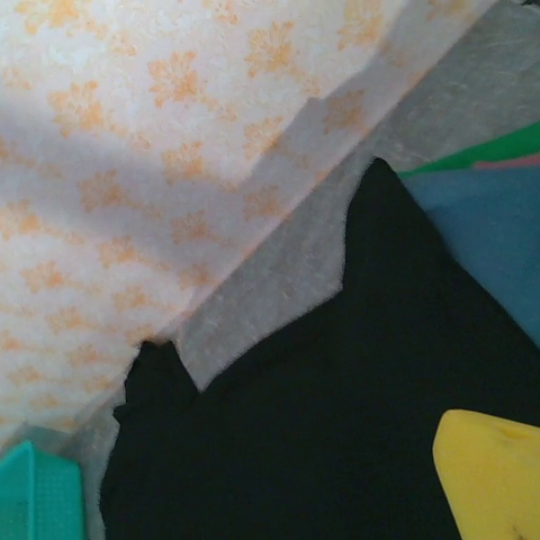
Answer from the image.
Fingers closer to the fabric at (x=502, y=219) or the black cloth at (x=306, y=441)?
fabric

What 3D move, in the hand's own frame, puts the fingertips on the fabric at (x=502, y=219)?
200 mm to the right, 31 mm down, 217 mm forward

